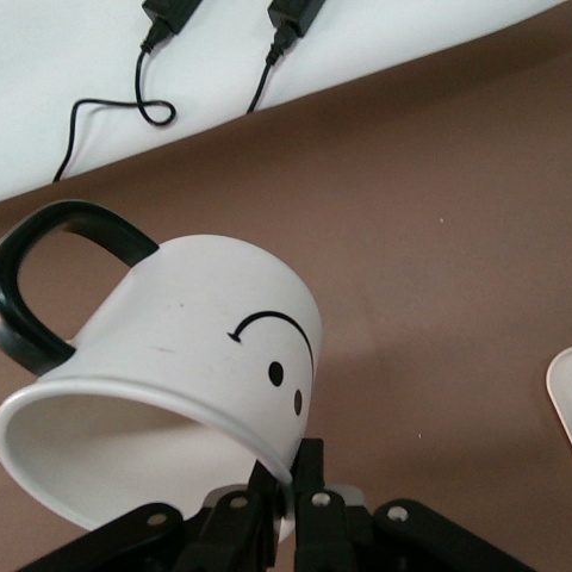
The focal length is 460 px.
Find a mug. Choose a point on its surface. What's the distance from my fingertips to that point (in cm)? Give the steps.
Where the fingertips would meet: at (292, 465), depth ≈ 16.4 cm
Mug: at (181, 386), depth ≈ 11.8 cm
Forward = object depth − fingertip depth = 11.8 − 16.4 = -4.6 cm
Right of the fingertips ≈ -2.6 cm
Down from the fingertips ≈ -3.8 cm
Straight-line distance = √(forward² + right² + down²) = √((-4.6)² + (-2.6)² + (-3.8)²) = 6.5 cm
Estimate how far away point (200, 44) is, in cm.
59.0
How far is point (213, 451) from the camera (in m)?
0.18
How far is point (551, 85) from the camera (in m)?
0.50
